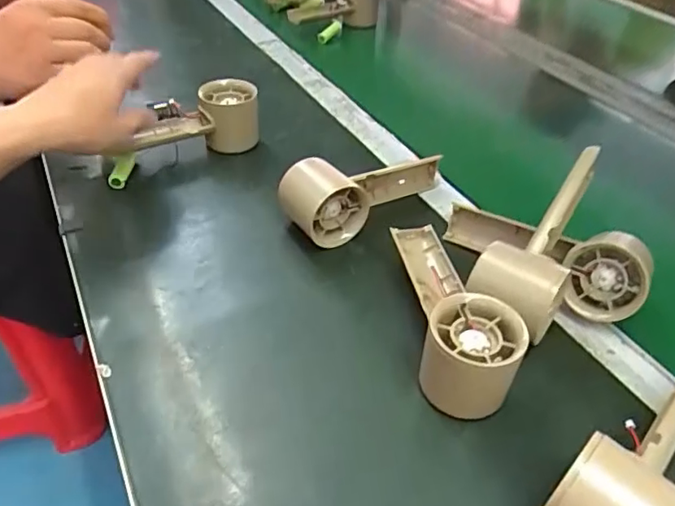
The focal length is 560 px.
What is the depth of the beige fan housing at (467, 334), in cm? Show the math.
Endpoints: (431, 225), (468, 420)
Actual span ≈ 13.6 cm
Span in pixels = √((468 - 431)² + (420 - 225)²) = 198 px
Distance = focal length × actual span / span in pixels = 560 × 13.6 / 198 = 38.5 cm
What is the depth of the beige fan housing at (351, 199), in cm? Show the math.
Endpoints: (277, 186), (435, 185)
Actual span ≈ 13.9 cm
Span in pixels = √((435 - 277)² + (186 - 185)²) = 158 px
Distance = focal length × actual span / span in pixels = 560 × 13.9 / 158 = 49.3 cm
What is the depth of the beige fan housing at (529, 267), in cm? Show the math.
Endpoints: (599, 146), (513, 309)
Actual span ≈ 13.6 cm
Span in pixels = √((599 - 513)² + (309 - 146)²) = 184 px
Distance = focal length × actual span / span in pixels = 560 × 13.6 / 184 = 41.4 cm
